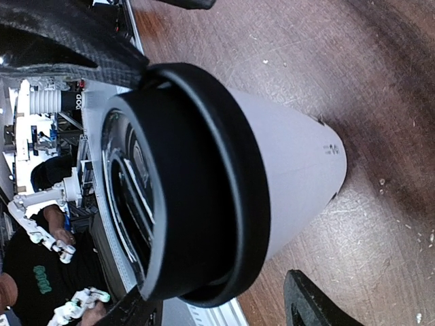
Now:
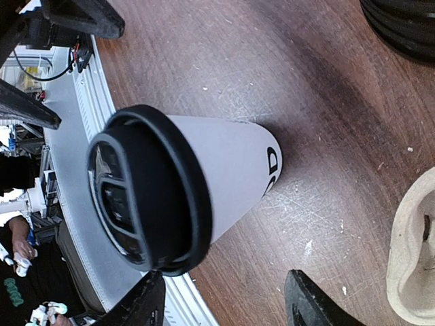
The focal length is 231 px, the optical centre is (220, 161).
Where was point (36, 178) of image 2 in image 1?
[73, 168]
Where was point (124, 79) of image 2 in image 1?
[166, 58]
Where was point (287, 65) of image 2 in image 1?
[369, 31]
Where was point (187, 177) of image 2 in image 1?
moved
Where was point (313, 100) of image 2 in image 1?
[405, 74]
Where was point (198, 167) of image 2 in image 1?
moved
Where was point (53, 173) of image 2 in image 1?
[89, 163]
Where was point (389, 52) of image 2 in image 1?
out of view
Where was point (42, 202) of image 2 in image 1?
[78, 192]
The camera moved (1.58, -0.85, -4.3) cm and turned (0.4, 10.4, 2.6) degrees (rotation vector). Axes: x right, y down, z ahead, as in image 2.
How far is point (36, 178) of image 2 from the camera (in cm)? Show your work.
In image 1: (73, 168)
Lens distortion: too large to triangulate
Depth ≈ 81.5 cm
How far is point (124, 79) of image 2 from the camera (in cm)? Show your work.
In image 1: (166, 58)
Lens distortion: too large to triangulate
Depth ≈ 30.0 cm
